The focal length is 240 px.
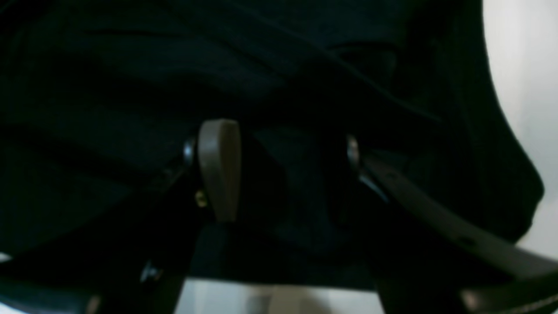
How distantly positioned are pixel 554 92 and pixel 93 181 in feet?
0.844

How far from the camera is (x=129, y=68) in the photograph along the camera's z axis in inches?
5.01

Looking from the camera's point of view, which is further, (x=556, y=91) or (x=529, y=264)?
(x=556, y=91)

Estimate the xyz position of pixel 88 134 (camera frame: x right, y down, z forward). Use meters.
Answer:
(-0.101, -0.012, 0.126)

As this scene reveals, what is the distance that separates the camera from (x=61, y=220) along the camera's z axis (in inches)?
4.92

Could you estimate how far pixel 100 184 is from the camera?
0.414 ft

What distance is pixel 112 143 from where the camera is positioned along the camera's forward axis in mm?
126

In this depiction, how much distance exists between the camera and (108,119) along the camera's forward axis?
0.420 ft

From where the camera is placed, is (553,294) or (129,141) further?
(129,141)

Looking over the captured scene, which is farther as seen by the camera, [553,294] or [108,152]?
[108,152]

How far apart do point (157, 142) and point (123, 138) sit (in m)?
0.018

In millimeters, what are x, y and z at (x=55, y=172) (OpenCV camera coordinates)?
(-119, 8, 125)

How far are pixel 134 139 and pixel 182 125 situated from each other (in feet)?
0.085

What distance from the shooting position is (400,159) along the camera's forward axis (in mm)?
132

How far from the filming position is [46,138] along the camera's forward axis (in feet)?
0.409

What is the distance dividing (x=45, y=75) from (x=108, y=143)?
5.4 centimetres

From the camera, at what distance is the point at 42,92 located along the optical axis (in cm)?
12.9

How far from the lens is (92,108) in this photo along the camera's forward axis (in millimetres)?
128

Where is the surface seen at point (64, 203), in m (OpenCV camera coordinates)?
(-0.114, 0.024, 0.125)

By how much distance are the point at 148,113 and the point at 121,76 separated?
0.024m

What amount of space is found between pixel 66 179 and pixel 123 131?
3.9 centimetres
